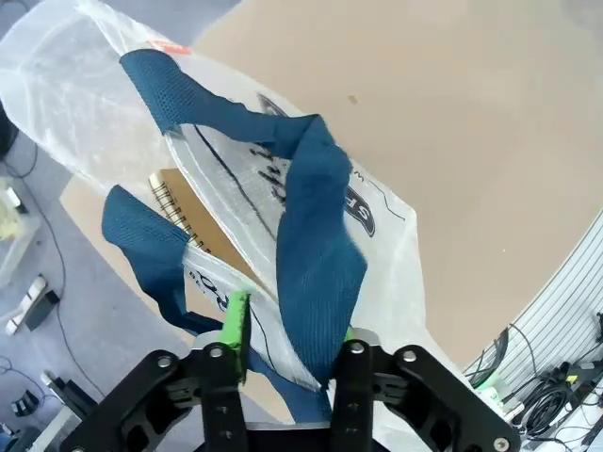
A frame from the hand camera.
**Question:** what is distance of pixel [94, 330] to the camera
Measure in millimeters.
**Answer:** 1348 millimeters

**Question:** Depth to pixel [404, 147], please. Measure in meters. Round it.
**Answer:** 0.40 meters

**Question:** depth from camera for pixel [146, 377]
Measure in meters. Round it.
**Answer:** 0.09 meters

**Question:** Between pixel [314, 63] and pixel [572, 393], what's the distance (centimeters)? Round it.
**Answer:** 101 centimeters

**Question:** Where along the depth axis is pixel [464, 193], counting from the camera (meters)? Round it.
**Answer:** 0.41 meters

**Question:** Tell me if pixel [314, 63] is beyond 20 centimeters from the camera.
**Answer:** yes

